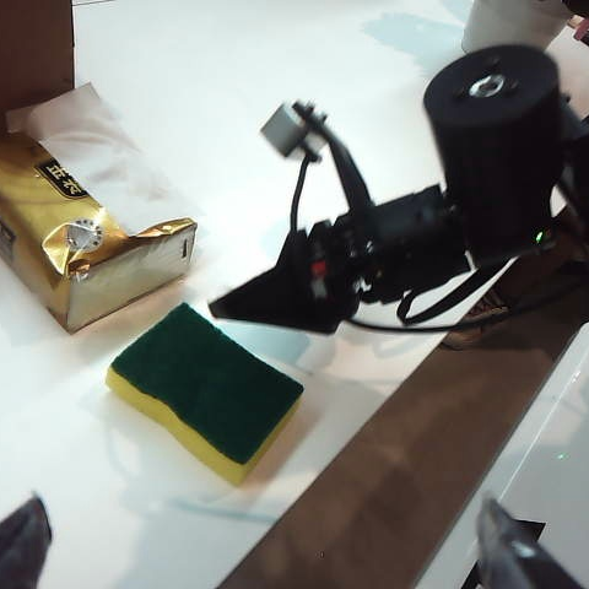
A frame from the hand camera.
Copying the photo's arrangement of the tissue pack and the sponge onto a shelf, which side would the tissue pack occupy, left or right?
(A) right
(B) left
(B)
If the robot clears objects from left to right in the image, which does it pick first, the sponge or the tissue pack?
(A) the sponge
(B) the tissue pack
(B)
